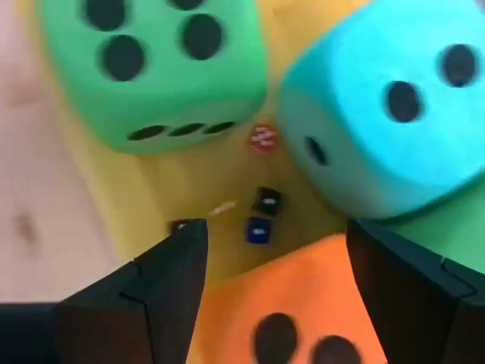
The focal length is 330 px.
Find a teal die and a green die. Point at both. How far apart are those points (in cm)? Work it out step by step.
Teal die: pixel (402, 112), depth: about 12.3 cm
Green die: pixel (160, 65), depth: about 11.5 cm
Offset in the image plane: about 9.0 cm
Depth offset = 12.3 - 11.5 = 0.8 cm
Total distance = sqrt(offset in the image plane^2 + depth offset^2) = sqrt(9.0^2 + 0.8^2) = 9.0 cm
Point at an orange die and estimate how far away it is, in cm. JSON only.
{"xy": [286, 304], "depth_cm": 11.2}
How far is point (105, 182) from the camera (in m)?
0.190
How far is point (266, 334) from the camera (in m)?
0.109
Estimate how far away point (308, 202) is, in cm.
20.0
